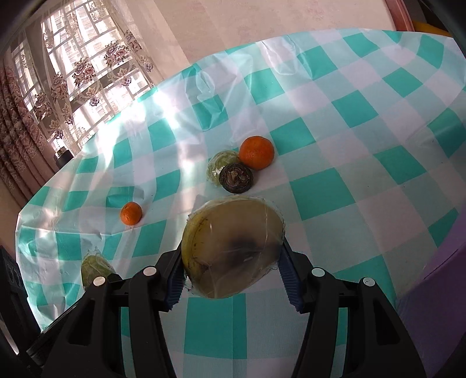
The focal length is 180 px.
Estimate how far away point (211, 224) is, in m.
0.082
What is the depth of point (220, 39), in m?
0.650
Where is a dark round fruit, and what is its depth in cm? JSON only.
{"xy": [235, 177], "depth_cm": 20.0}
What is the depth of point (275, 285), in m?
0.123
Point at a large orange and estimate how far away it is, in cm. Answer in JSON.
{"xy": [256, 150], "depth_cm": 21.2}
